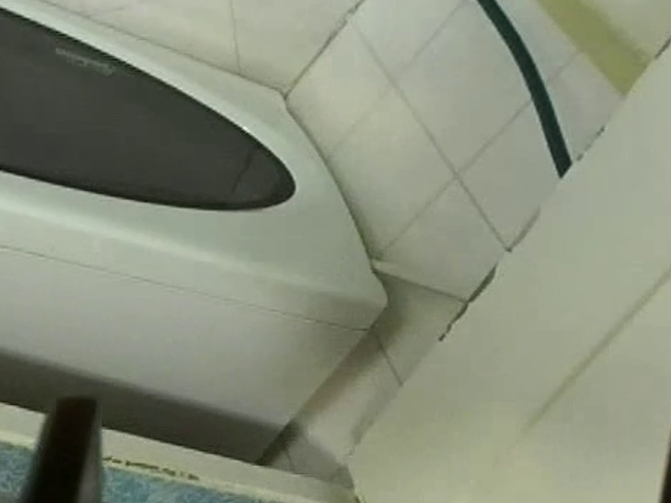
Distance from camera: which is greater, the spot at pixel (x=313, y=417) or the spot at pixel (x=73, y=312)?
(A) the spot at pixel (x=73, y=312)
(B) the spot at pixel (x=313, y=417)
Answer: B
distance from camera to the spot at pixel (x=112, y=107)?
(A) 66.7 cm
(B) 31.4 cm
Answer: A
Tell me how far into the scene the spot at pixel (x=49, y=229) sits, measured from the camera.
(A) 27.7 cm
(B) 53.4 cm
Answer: B
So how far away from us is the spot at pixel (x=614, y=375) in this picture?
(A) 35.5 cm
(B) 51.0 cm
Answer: B
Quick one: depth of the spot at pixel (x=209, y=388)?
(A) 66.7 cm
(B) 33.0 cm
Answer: A
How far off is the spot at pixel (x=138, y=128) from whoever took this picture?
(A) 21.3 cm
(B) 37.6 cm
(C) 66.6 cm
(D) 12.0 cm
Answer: C
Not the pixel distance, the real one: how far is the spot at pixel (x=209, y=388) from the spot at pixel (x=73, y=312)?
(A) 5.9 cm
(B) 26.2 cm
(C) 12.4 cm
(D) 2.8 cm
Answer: C
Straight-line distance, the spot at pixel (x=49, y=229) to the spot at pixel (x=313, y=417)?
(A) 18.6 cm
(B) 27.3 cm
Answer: B
